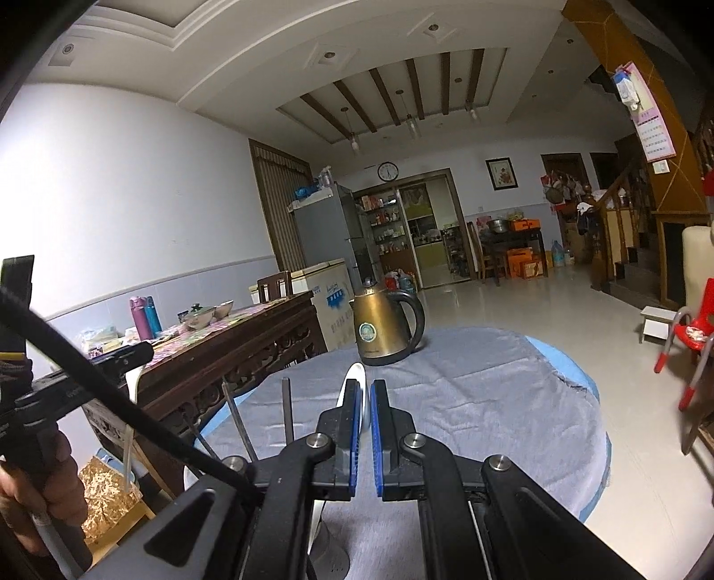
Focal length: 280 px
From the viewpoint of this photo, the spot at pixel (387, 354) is 72 centimetres away.
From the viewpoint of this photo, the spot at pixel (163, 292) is 144 centimetres away.
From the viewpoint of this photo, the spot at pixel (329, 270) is 249 centimetres away.
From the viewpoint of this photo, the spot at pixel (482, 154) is 385 centimetres away.
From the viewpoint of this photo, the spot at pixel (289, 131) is 283 centimetres away.
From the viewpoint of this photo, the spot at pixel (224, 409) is 65 centimetres away.
